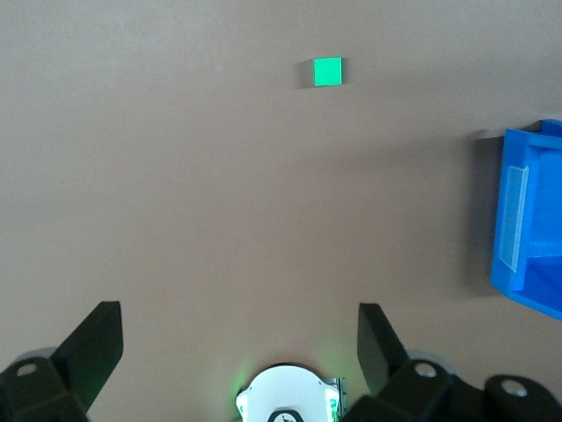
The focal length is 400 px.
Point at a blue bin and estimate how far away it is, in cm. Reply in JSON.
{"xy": [543, 265], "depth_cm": 60.3}
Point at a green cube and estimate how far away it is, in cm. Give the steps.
Location: (327, 66)
Opposite edges: (313, 72), (341, 71)
Apparent size = sqrt((341 - 313)**2 + (72 - 71)**2) = 28 px
True size ~ 3.6 cm
Distance = focal length * true size / apparent size = 400 * 3.6 / 28 = 51.4 cm
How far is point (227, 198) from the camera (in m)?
0.594
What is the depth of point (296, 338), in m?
0.666
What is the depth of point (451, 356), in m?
0.660
